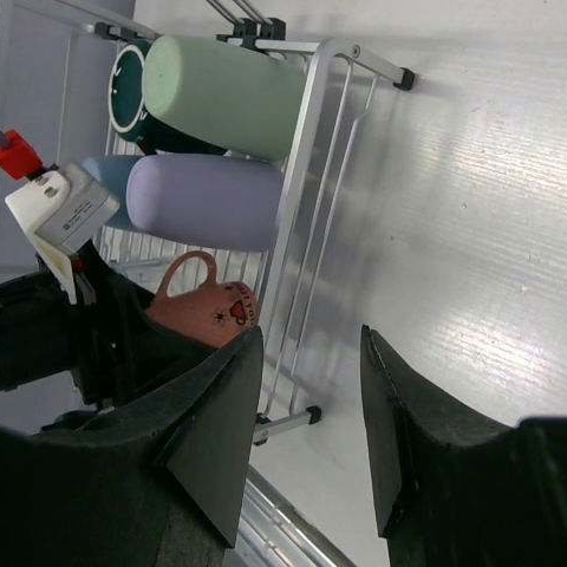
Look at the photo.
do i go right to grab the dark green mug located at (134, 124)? No.
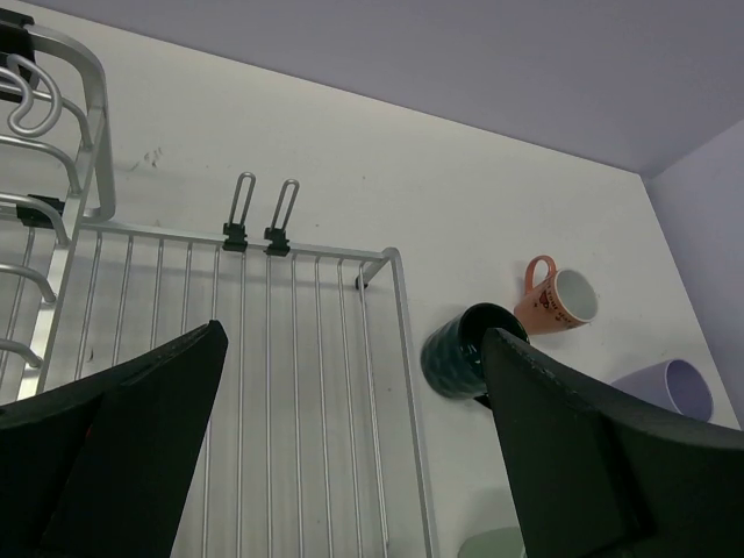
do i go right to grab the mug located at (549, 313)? Yes.
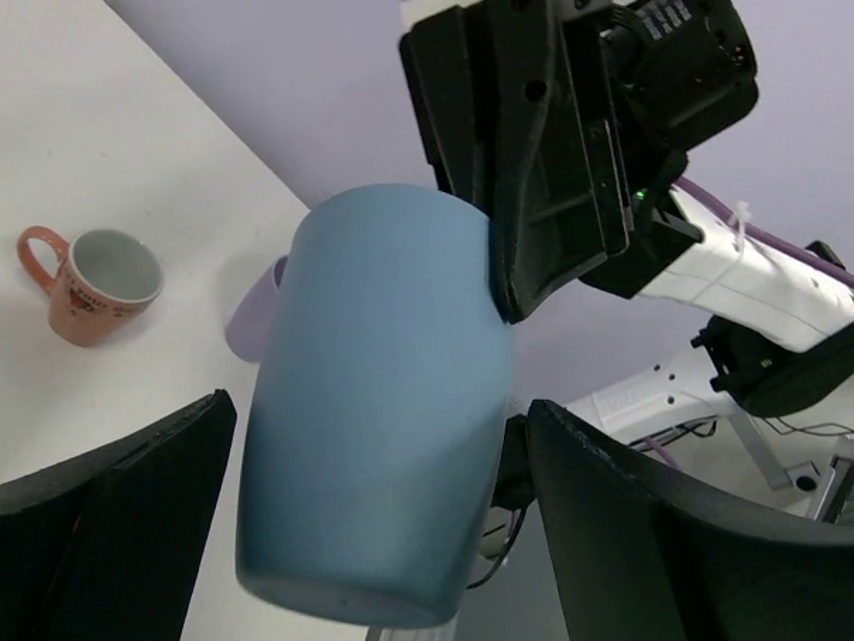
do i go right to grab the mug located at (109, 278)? No.
